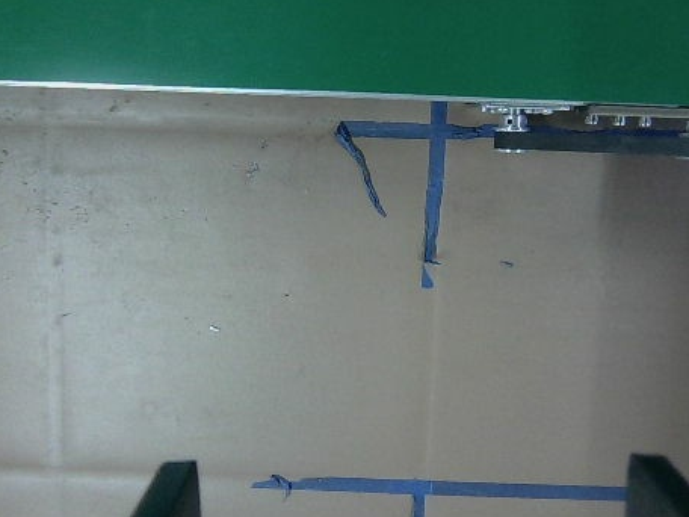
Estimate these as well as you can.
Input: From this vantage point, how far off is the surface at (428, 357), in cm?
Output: 46.9
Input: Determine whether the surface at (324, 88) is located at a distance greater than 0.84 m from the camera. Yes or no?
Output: no
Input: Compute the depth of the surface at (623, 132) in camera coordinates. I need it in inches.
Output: 15.1
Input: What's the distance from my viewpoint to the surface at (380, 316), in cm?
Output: 46.5
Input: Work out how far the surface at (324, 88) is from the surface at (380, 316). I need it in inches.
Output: 6.4
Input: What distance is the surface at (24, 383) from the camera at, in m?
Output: 0.480
